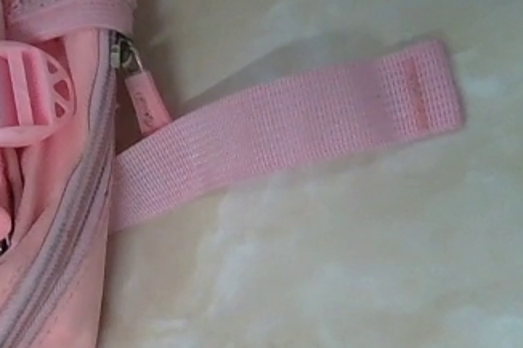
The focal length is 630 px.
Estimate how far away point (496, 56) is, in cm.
16.7
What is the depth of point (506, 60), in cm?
16.6
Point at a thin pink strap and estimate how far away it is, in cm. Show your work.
Location: (313, 116)
Edge pixels: (263, 84), (288, 168)
Span in pixels = √((288 - 263)² + (168 - 84)²) = 88 px
True span ≈ 2.8 cm
Distance from the camera = focal length · true span / span in pixels = 630 · 2.8 / 88 = 20.0 cm
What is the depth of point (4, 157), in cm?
19.6
